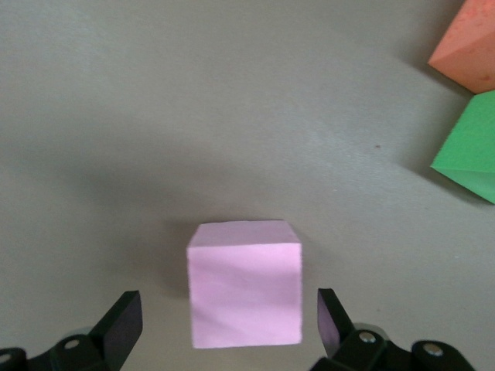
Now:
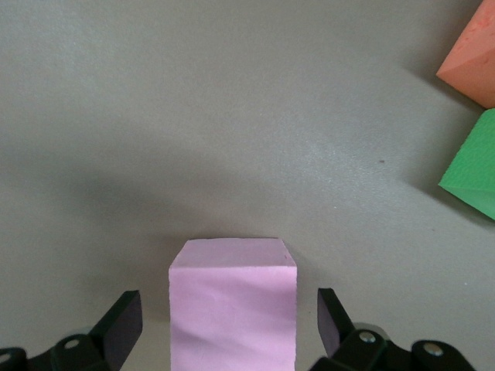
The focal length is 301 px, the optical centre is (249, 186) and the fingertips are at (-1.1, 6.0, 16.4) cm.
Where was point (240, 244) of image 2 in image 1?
[249, 226]
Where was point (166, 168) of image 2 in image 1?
[178, 158]
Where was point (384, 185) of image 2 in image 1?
[380, 168]
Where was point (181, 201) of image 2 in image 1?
[192, 188]
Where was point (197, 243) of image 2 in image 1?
[210, 226]
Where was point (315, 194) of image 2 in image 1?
[317, 178]
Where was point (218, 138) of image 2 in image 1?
[225, 130]
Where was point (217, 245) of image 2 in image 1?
[228, 227]
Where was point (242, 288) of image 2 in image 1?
[252, 263]
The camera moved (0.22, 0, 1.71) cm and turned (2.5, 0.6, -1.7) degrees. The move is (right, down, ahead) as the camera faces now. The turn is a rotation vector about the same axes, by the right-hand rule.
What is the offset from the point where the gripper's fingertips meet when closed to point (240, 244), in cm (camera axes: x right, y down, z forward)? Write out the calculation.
Same point in image 1: (249, 226)
Lens distortion: small
Without the rotation = (249, 226) rotated by (-2.5, -0.6, 1.7) degrees = (244, 239)
Parallax in y = 239 - 244 = -5 px, too small to triangulate
Estimated depth ≈ 18.1 cm
Right of the camera = (x - centre x) * depth / focal length = (240 - 249) * 18.1 / 301 = -0.5 cm
Down from the camera = (y - centre y) * depth / focal length = (244 - 186) * 18.1 / 301 = 3.5 cm
From the fingertips = (right, down, depth) - fingertips = (-0.5, 3.5, 18.1) - (-1.1, 6.0, 16.4) = (0.6, -2.5, 1.7) cm
Between the fingers? no
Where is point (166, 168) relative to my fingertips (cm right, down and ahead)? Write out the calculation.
Same point in image 1: (178, 158)
Lens distortion: small
Without the rotation = (178, 158) rotated by (-2.5, -0.6, 1.7) degrees = (176, 169)
Parallax in x = 176 - 166 = 10 px
Pixels from centre = 176 - 249 = -73 px
Depth = (focal length * move right - pixels from centre * move ahead) / parallax = (301 * 0.22 - (-73) * 1.71) / 10 = (66.22 - (-124.83)) / 10 = 191.05 / 10 = 19.1 cm
Right of the camera = (x - centre x) * depth / focal length = (166 - 249) * 19.1 / 301 = -5.3 cm
Down from the camera = (y - centre y) * depth / focal length = (168 - 186) * 19.1 / 301 = -1.1 cm
From the fingertips = (right, down, depth) - fingertips = (-5.3, -1.1, 19.1) - (-1.1, 6.0, 16.4) = (-4.2, -7.1, 2.7) cm
Between the fingers? no
